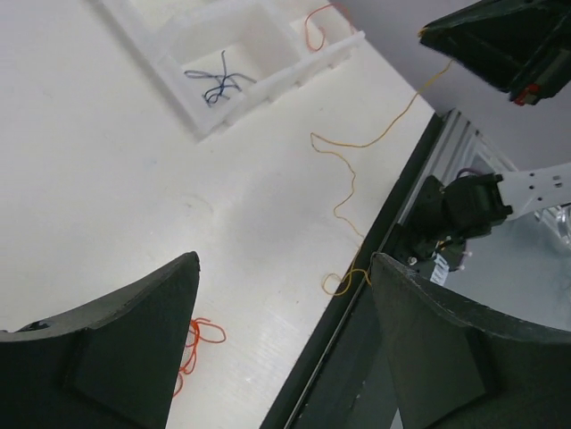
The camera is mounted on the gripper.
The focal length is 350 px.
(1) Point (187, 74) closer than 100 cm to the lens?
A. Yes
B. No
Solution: A
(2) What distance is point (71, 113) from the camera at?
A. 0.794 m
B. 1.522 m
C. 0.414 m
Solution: C
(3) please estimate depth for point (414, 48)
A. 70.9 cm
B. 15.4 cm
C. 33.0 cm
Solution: A
